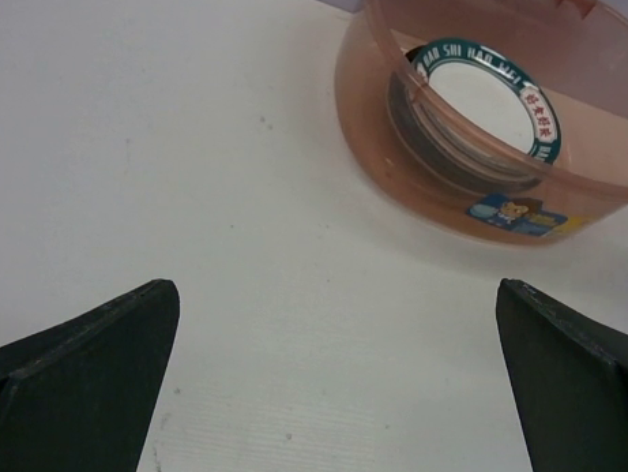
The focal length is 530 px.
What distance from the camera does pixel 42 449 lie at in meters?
0.09

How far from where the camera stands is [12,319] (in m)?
0.39

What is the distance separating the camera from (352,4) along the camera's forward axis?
69.1 centimetres

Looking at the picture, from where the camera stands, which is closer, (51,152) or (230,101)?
(51,152)

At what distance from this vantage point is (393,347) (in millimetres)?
474

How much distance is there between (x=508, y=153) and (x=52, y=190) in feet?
1.22

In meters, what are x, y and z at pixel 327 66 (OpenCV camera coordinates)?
(0.017, -0.201, 0.630)

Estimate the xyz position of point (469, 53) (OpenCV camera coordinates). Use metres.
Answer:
(0.191, -0.223, 0.638)

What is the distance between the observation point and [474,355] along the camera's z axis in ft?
1.63

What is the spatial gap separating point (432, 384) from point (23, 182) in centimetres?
38.1

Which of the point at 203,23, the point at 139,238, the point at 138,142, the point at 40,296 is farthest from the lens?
the point at 203,23

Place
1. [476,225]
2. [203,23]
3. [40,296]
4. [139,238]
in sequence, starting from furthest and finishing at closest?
1. [203,23]
2. [476,225]
3. [139,238]
4. [40,296]

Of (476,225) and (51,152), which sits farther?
(476,225)

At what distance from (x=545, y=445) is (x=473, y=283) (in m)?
0.45

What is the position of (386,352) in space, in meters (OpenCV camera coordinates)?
(0.065, 0.103, 0.469)

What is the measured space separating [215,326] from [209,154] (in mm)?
170

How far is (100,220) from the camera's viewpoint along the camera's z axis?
446mm

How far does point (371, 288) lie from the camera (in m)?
0.50

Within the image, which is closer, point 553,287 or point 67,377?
point 67,377

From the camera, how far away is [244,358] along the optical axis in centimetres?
42.8

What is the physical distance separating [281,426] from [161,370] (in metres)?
0.29

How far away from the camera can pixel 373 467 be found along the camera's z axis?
416 millimetres

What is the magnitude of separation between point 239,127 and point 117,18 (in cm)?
17.1
